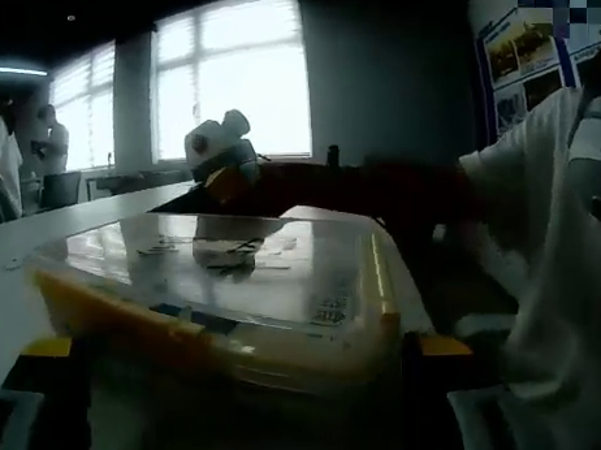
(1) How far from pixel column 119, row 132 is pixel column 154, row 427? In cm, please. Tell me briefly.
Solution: The estimated distance from pixel column 119, row 132 to pixel column 154, row 427 is 367.9 centimetres.
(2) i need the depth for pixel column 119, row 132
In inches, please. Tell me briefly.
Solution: The estimated depth of pixel column 119, row 132 from the camera is 109.6 inches.
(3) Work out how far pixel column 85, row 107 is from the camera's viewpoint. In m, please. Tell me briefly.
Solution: The distance from the camera to pixel column 85, row 107 is 2.843 metres.
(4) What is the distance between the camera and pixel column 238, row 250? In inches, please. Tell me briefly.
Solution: The distance between the lens and pixel column 238, row 250 is 6.4 inches.
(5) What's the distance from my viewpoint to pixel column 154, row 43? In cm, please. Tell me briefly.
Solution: Pixel column 154, row 43 sits 245.2 centimetres from the camera.
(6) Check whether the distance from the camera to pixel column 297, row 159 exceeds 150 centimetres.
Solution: Yes
